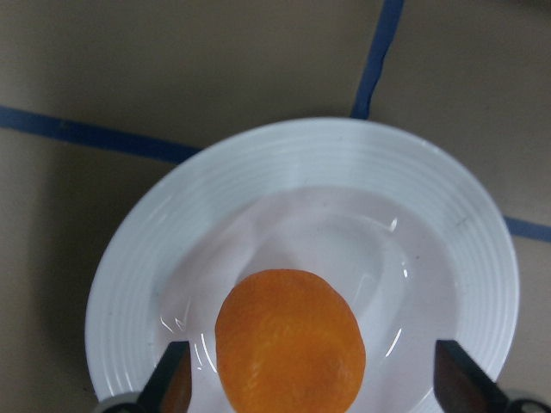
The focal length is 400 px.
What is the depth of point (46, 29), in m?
0.174
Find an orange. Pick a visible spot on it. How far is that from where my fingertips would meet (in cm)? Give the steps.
Where the fingertips would meet: at (308, 351), depth ~ 16.0 cm
Orange: at (291, 350), depth ~ 16.3 cm
Forward = object depth - fingertip depth = 16.3 - 16.0 = 0.3 cm
Right of the fingertips ~ -0.7 cm
Down from the fingertips ~ 0.1 cm
Distance = sqrt(forward**2 + right**2 + down**2) = sqrt(0.3**2 + (-0.7)**2 + 0.1**2) = 0.8 cm
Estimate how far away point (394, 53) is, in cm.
19.8
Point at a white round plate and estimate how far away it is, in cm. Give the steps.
Position in the image: (356, 202)
Edges: (99, 265), (516, 265)
Size in the image = 516 - 99 = 417 px
Real size ~ 20.5 cm
Depth = focal length * real size / size in the image = 400 * 20.5 / 417 = 19.7 cm
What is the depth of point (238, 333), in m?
0.175
